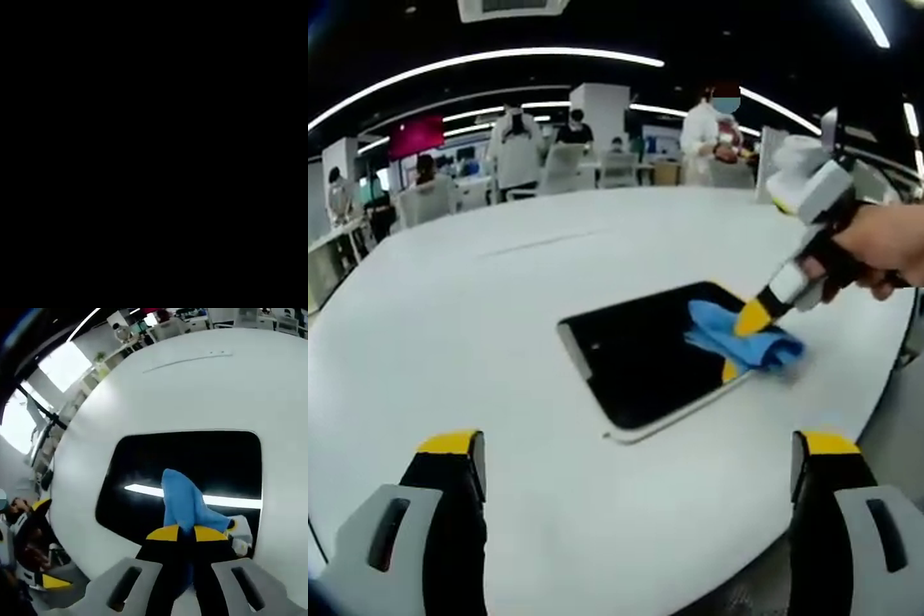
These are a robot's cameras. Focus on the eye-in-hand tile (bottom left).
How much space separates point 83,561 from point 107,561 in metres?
0.081

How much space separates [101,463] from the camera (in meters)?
0.263

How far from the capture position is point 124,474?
0.204 metres

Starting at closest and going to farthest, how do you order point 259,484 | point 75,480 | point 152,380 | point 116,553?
1. point 259,484
2. point 116,553
3. point 75,480
4. point 152,380

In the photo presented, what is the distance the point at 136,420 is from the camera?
10.37 inches

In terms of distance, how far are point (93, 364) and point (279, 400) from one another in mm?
5098

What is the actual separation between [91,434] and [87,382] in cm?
452.0

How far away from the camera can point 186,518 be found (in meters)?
0.105

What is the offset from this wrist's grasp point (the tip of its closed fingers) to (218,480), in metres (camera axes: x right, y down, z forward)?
(0.031, -0.039, 0.008)

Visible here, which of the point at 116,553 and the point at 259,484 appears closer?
the point at 259,484

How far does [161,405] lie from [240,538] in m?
0.247

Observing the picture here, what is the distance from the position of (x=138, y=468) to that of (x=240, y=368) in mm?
293

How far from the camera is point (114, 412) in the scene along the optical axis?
338 mm

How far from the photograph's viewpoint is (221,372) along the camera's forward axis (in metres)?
0.217

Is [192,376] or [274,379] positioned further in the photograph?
[192,376]

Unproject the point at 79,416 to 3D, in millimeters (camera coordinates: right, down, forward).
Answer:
(-366, -211, 551)

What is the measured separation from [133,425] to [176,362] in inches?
10.36

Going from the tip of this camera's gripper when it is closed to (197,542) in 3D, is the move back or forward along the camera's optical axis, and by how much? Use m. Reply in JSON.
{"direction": "back", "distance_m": 0.046}

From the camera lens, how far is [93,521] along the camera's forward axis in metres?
0.208

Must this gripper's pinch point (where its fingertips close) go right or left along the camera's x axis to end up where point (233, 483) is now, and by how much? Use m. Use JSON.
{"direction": "right", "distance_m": 0.044}

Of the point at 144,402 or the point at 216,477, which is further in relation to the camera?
the point at 144,402

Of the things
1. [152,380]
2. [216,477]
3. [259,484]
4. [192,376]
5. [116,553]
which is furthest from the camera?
[152,380]

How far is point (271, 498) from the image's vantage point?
0.095 meters

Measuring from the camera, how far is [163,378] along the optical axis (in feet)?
1.004

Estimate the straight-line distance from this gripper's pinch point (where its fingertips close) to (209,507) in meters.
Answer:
0.023

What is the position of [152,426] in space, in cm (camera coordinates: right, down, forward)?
(-0.3, -6.1, 22.9)

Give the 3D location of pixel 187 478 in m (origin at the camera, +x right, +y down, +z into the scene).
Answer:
(0.031, 0.016, 0.126)
